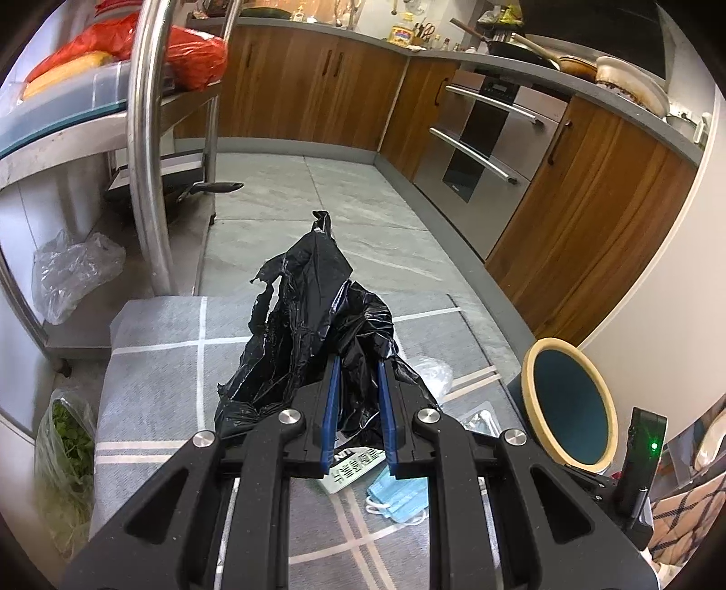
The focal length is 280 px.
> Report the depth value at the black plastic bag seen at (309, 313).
around 0.118 metres
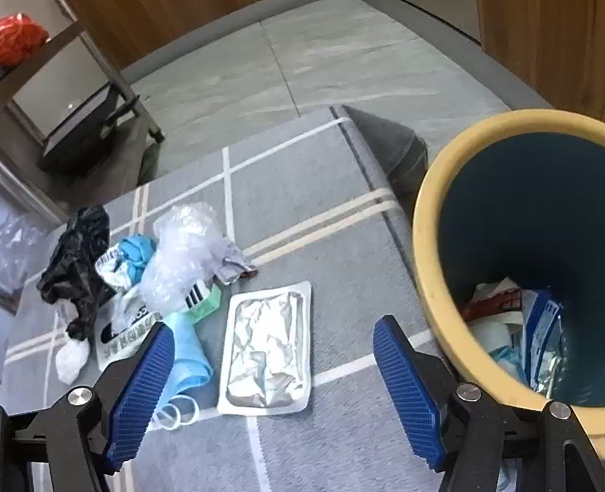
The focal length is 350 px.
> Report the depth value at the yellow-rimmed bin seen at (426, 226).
around 0.213 metres
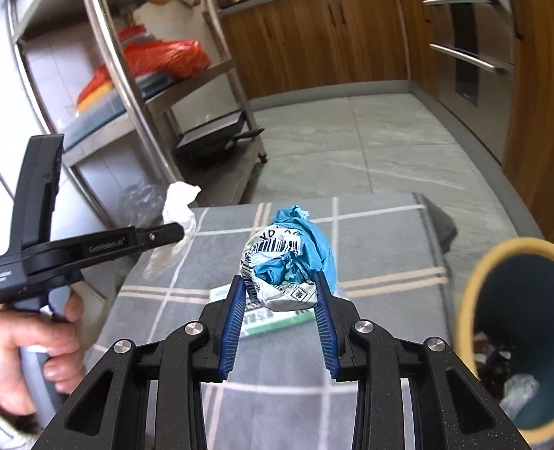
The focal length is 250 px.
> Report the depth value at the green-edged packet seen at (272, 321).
around 0.257 metres
